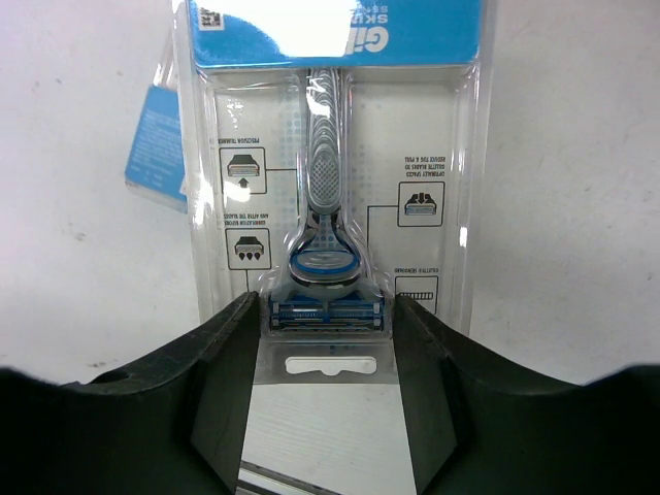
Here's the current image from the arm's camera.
Quick one: depth of the point at (68, 84)? Reply in plain English. Roughly 0.311 metres.
Tell me if the point at (279, 369) is beyond 0.2 metres from the camera. Reply YES or NO. NO
The point at (299, 210) — depth? Reply in plain English. It's 0.139 metres away.
Looking at this photo, what's the depth of the point at (100, 232)? Reply in plain English. Approximately 0.318 metres.
Along the viewing direction, how far away is the point at (598, 326)? Reply in plain English. 0.271 metres or so.
From the camera's point of view, is the point at (125, 284) more than 0.18 metres away? Reply YES or NO. YES
